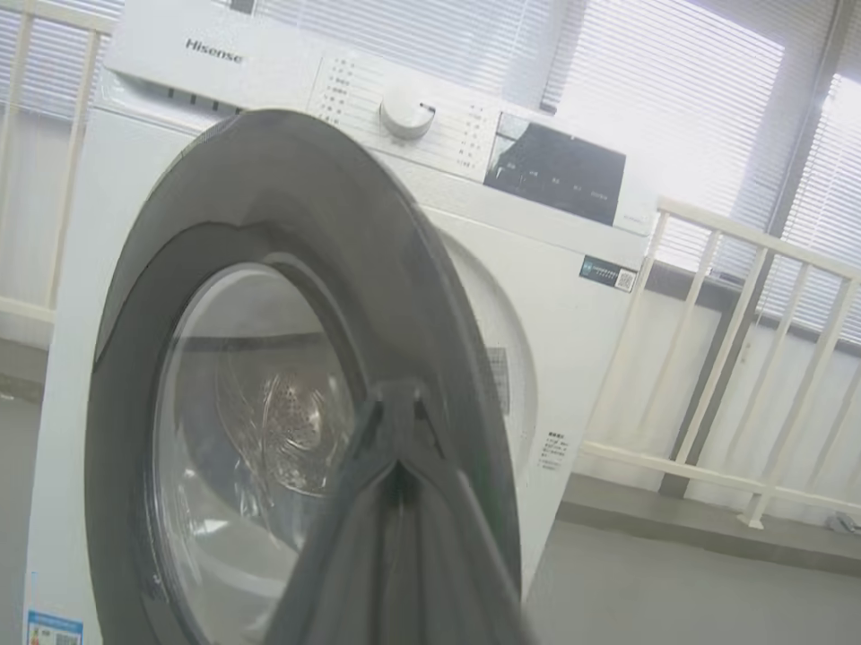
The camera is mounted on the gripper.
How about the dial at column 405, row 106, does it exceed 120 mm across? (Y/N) N
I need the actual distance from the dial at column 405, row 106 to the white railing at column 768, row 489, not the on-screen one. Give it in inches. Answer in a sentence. Going straight from the dial at column 405, row 106 to the white railing at column 768, row 489 covers 77.3 in.
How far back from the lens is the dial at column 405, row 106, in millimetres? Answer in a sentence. The estimated depth of the dial at column 405, row 106 from the camera is 435 mm.
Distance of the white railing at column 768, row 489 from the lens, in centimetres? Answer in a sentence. The distance between the lens and the white railing at column 768, row 489 is 162.7 cm.
